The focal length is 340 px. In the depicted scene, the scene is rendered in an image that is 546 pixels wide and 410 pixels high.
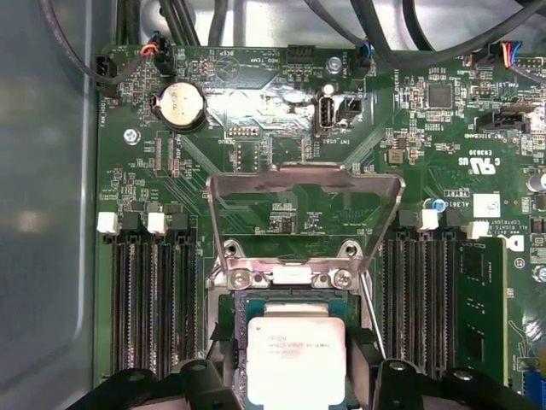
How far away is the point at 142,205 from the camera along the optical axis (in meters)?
0.158

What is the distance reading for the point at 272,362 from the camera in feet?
0.480

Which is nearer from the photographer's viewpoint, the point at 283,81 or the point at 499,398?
the point at 499,398

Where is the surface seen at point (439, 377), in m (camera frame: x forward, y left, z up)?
(0.155, -0.078, -0.078)

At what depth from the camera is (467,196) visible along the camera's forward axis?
162mm

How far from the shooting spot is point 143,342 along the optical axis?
0.154 metres

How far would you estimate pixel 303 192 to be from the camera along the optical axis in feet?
0.526

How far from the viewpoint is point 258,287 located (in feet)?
0.507

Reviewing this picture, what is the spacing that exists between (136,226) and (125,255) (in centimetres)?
2.1

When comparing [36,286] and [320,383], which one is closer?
[36,286]

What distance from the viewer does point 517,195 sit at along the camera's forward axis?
0.535 feet

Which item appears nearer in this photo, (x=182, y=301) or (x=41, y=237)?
(x=41, y=237)

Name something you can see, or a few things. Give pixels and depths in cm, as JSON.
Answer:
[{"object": "cpu", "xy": [295, 360], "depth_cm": 14.6}]

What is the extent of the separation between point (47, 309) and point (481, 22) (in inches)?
9.73

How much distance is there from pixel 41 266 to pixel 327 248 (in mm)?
117

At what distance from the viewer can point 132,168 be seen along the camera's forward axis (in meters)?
0.158

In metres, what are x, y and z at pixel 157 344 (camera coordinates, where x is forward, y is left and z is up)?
(0.154, 0.052, -0.062)
